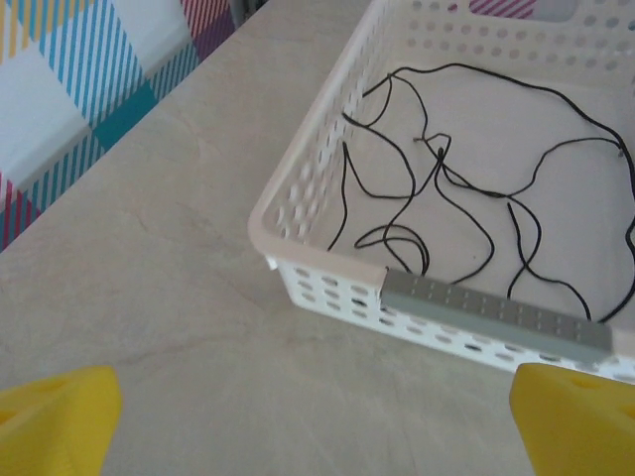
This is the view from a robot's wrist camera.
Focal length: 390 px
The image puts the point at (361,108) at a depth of 29.3 centimetres.
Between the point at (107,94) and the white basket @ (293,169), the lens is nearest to the white basket @ (293,169).
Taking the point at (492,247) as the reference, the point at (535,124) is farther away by 6.2 centimetres.
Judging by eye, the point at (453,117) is 31.7 centimetres from the camera.
